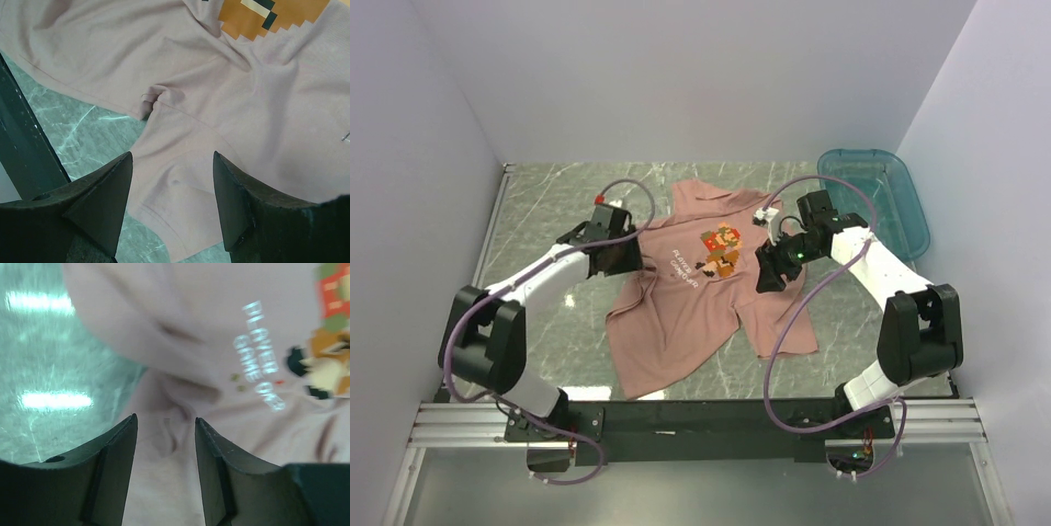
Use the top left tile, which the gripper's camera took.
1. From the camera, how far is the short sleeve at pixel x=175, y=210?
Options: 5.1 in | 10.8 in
10.8 in
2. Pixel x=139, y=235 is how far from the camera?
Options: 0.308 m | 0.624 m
0.308 m
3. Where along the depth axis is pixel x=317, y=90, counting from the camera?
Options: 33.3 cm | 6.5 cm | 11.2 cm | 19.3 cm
19.3 cm
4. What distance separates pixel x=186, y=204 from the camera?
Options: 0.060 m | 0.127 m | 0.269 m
0.269 m
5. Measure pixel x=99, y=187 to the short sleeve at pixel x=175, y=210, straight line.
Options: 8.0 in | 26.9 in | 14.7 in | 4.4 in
8.0 in
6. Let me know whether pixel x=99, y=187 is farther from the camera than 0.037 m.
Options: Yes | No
Yes
